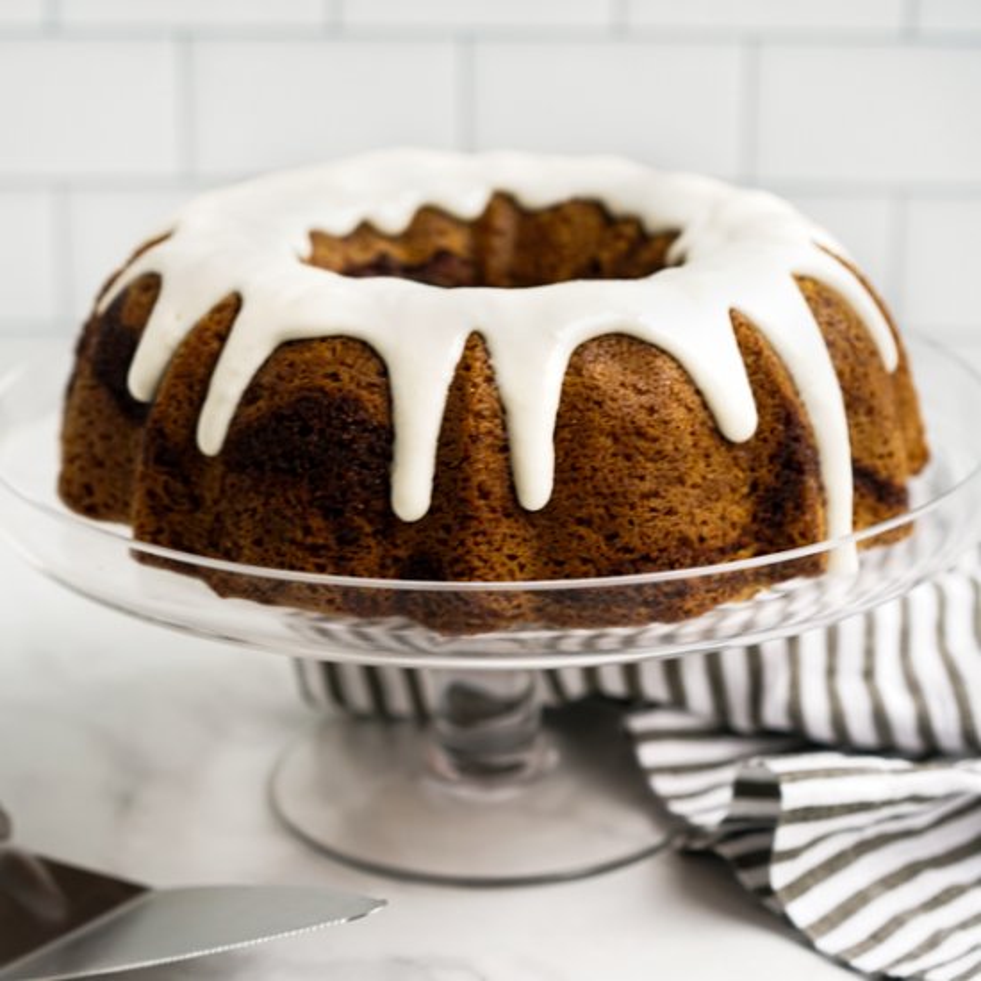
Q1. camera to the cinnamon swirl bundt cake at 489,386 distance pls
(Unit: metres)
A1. 0.757

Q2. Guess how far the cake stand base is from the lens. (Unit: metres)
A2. 0.846

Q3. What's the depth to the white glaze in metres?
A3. 0.759

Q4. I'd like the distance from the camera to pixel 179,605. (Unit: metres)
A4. 0.762

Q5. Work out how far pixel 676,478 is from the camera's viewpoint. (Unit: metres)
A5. 0.765

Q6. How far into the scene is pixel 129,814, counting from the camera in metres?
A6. 0.840

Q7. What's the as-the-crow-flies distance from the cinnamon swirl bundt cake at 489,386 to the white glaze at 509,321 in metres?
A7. 0.019

